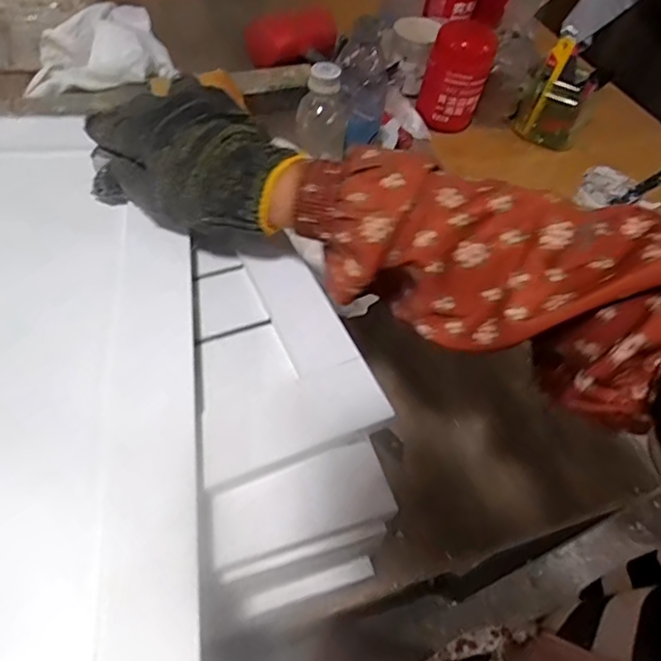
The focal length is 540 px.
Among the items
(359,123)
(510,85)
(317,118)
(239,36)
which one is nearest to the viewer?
(317,118)

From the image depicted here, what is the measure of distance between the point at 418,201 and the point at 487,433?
278 millimetres

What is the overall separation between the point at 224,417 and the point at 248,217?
4.46 inches

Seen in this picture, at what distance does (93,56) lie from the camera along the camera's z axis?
68.1cm

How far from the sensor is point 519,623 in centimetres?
120.4

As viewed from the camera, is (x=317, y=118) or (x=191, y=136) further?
(x=317, y=118)

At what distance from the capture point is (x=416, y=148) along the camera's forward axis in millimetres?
753

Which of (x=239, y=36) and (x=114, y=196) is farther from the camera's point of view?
(x=239, y=36)

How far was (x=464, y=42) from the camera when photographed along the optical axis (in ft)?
2.297

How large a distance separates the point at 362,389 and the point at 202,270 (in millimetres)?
134

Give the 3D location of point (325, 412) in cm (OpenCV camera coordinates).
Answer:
(-0.3, 4.5, 30.3)

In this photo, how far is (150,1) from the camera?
3.038ft

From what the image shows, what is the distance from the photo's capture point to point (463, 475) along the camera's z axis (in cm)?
47.4

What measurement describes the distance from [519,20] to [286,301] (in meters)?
0.782

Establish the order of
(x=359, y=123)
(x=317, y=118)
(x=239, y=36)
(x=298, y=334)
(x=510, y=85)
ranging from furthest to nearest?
(x=239, y=36) > (x=510, y=85) > (x=359, y=123) > (x=317, y=118) > (x=298, y=334)

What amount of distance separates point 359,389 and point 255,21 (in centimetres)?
77.2

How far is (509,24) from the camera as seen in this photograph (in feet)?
2.853

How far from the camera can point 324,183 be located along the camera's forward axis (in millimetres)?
296

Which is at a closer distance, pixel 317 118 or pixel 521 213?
pixel 521 213

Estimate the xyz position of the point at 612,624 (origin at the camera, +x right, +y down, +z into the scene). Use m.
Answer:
(0.103, 0.108, 0.212)

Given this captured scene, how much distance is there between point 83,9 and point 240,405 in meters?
0.687

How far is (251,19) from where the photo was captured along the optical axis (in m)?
0.853

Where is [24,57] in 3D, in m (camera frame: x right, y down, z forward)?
(-0.431, -0.384, 0.708)
